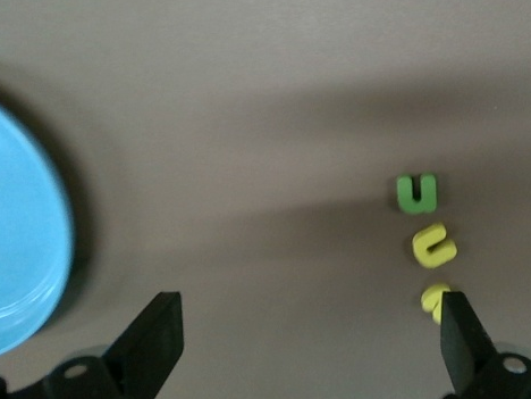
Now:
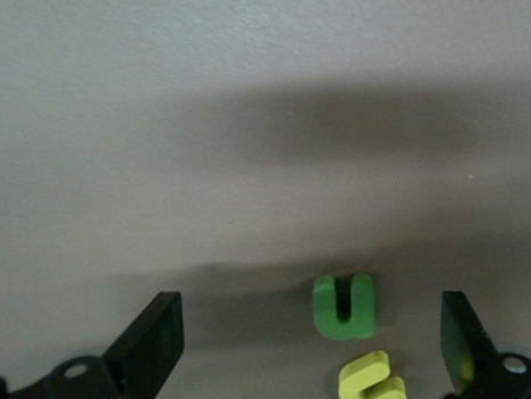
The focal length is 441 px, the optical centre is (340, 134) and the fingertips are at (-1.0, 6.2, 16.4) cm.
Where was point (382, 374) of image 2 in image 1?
[441, 236]
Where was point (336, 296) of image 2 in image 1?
[411, 185]
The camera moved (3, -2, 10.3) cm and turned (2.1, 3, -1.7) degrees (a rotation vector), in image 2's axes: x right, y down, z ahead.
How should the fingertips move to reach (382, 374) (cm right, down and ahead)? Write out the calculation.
Match in image 1: (441, 236)
Lens distortion: small
Corrected for the turn = (441, 236) rotated by (-2.1, -3, 1.7) degrees = (414, 255)
Parallax in y = 255 - 374 = -119 px
Pixels from centre = 255 - 134 = 121 px
Depth = (focal length · move down - pixels from centre · move ahead) / parallax = (441 · (-2) - 121 · 10.3) / (-119) = (-882 - 1246.3) / (-119) = -2128.3 / (-119) = 17.9 cm
Right of the camera = (x - centre x) · depth / focal length = (382 - 340) · 17.9 / 441 = 1.7 cm
Down from the camera = (y - centre y) · depth / focal length = (374 - 134) · 17.9 / 441 = 9.7 cm
From the fingertips = (right, down, depth) - fingertips = (1.7, 9.7, 17.9) - (-1.0, 6.2, 16.4) = (2.7, 3.5, 1.5) cm
If I closed now, would that point be between the fingertips? no
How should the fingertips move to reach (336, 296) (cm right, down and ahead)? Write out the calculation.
Match in image 1: (411, 185)
Lens distortion: small
Corrected for the turn = (411, 185) rotated by (-2.1, -3, 1.7) degrees = (386, 203)
Parallax in y = 203 - 296 = -93 px
Pixels from centre = 203 - 134 = 69 px
Depth = (focal length · move down - pixels from centre · move ahead) / parallax = (441 · (-2) - 69 · 10.3) / (-93) = (-882 - 710.7) / (-93) = -1592.7 / (-93) = 17.1 cm
Right of the camera = (x - centre x) · depth / focal length = (336 - 340) · 17.1 / 441 = -0.2 cm
Down from the camera = (y - centre y) · depth / focal length = (296 - 134) · 17.1 / 441 = 6.3 cm
From the fingertips = (right, down, depth) - fingertips = (-0.2, 6.3, 17.1) - (-1.0, 6.2, 16.4) = (0.8, 0.1, 0.7) cm
If I closed now, would that point be between the fingertips? maybe
